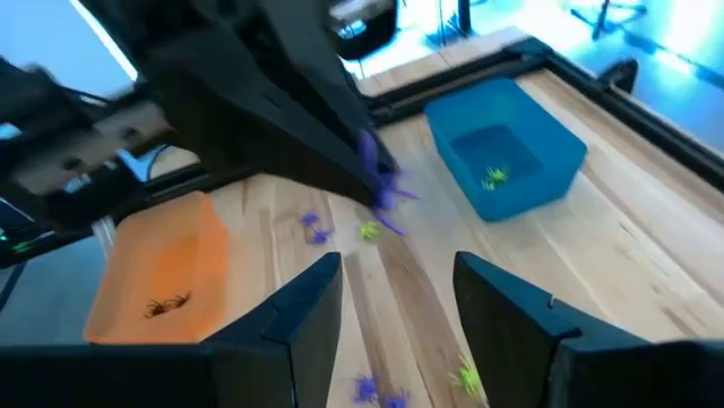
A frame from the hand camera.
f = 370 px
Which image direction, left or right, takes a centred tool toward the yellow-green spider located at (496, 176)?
right
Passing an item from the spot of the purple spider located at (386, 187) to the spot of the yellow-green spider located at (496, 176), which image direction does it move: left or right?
right
